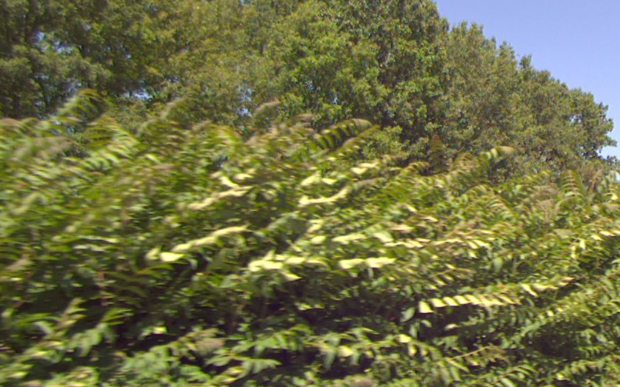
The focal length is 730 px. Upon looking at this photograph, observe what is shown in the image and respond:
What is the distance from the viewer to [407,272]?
459 cm

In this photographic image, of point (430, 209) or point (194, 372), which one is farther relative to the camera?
point (430, 209)

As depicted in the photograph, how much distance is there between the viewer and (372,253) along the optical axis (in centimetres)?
418

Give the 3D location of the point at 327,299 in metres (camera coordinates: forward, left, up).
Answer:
(4.33, -0.11, -0.60)

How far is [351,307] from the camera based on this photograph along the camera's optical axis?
4.51 metres

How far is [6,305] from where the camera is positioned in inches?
165

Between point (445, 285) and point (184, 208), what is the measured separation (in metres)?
1.58

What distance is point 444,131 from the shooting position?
46.2 metres

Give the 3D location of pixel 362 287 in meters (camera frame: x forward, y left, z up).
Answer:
(4.46, -0.32, -0.55)

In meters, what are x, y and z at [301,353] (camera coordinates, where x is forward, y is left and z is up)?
(3.98, 0.04, -0.83)

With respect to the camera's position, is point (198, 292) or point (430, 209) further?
point (430, 209)

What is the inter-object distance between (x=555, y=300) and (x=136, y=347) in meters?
2.51

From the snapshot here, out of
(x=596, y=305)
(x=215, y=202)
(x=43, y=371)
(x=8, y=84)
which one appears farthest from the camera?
(x=8, y=84)

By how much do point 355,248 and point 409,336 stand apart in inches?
27.2

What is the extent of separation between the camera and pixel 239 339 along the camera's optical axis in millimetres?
4065

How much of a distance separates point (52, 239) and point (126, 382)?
0.86 m

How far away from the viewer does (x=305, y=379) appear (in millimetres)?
3969

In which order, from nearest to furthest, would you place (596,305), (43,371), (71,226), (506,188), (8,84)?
1. (43,371)
2. (71,226)
3. (596,305)
4. (506,188)
5. (8,84)

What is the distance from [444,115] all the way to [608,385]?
43986mm

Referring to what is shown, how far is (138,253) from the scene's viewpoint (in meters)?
4.28

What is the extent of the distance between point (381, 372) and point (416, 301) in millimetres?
476

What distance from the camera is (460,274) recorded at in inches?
175

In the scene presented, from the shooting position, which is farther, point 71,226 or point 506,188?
point 506,188
